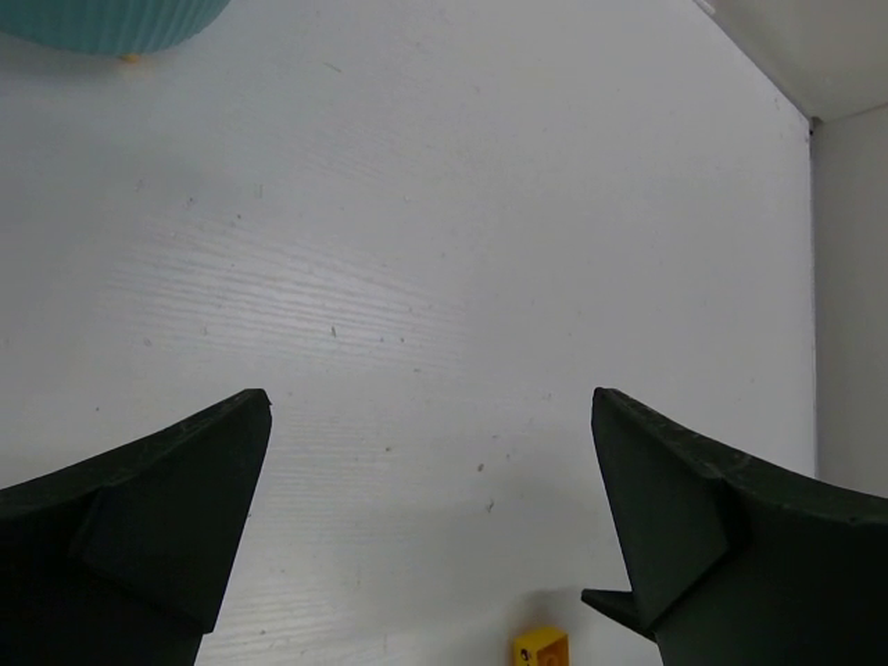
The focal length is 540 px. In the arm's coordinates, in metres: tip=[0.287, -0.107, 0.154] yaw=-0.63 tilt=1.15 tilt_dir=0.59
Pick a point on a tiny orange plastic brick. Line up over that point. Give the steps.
Tiny orange plastic brick: at (541, 645)
Going straight down, the gripper lands at: (256, 407)
Gap right in the image ≈ 0.181 m
Gap up in the image ≈ -0.150 m
Image right, in the arm's axes = (cos(yaw), sin(yaw)) = (cos(-0.63), sin(-0.63)) = (0.808, -0.589)
Image up, in the arm's axes = (-sin(yaw), cos(yaw)) = (0.589, 0.808)
Move = gap right · image right + gap up · image up = 0.181 · (0.808, -0.589) + (-0.150) · (0.589, 0.808) = (0.058, -0.228) m
Goal = tip + move = (0.287, -0.107) + (0.058, -0.228) = (0.345, -0.335) m
Length of the move = √(0.058² + (-0.228)²) = 0.235 m
Lined up before moving (within 0.02 m)? 0.235 ≥ 0.02, so no
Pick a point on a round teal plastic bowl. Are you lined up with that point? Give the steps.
Round teal plastic bowl: at (88, 27)
Going straight down, the gripper lands at: (256, 407)
Gap right in the image ≈ -0.082 m
Gap up in the image ≈ 0.137 m
Image right, in the arm's axes = (cos(yaw), sin(yaw)) = (cos(-0.63), sin(-0.63)) = (0.808, -0.589)
Image up, in the arm's axes = (-sin(yaw), cos(yaw)) = (0.589, 0.808)
Move = gap right · image right + gap up · image up = -0.082 · (0.808, -0.589) + 0.137 · (0.589, 0.808) = (0.014, 0.159) m
Goal = tip + move = (0.287, -0.107) + (0.014, 0.159) = (0.301, 0.052) m
Length of the move = √(0.014² + 0.159²) = 0.160 m
Lined up (within 0.02 m)? 0.160 ≥ 0.02, so no
